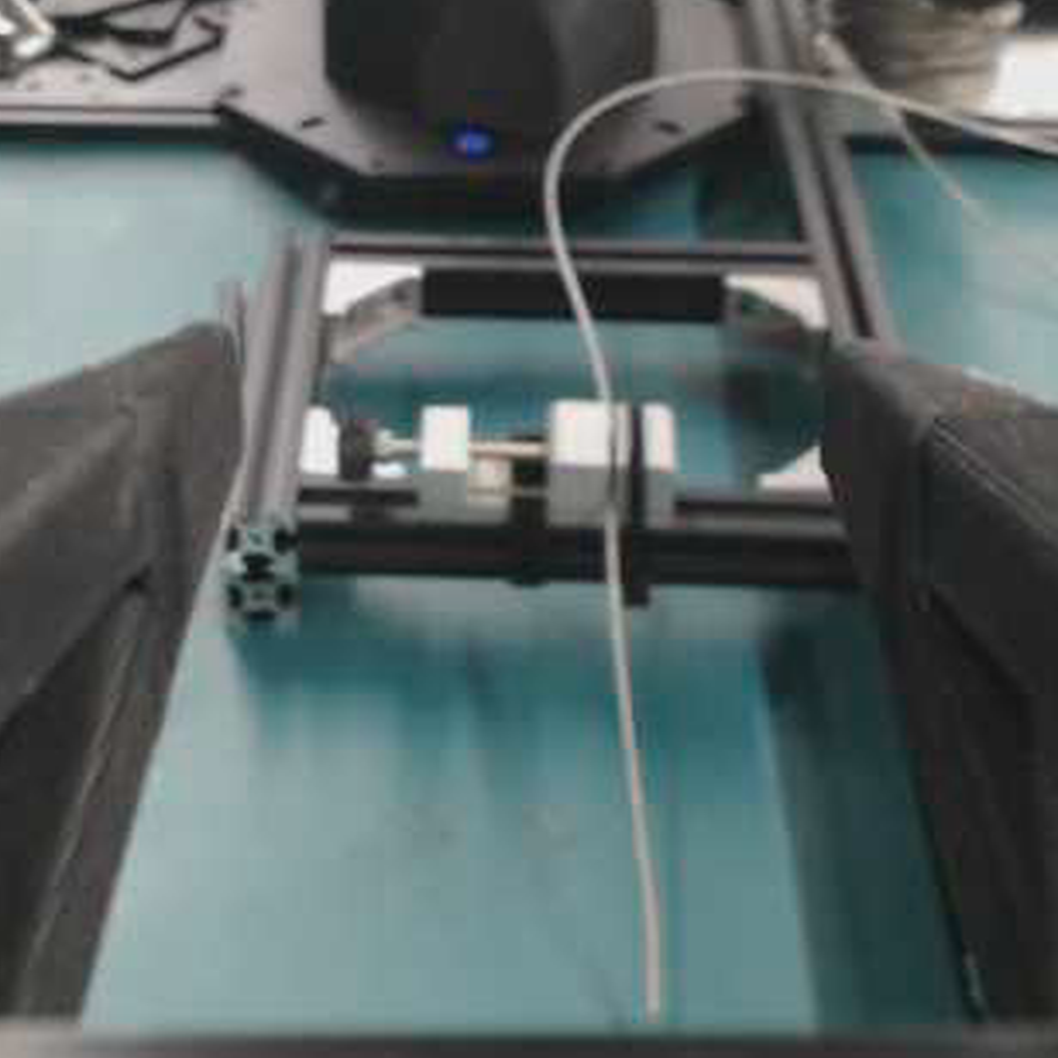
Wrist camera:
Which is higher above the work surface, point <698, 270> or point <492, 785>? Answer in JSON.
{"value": "point <698, 270>"}
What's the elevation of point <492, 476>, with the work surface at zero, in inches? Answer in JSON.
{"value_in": 1.8}
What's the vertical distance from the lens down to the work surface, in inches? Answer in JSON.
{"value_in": 14.8}
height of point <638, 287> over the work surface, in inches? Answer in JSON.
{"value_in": 1.2}
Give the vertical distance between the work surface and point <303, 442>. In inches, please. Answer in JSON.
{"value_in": 1.5}
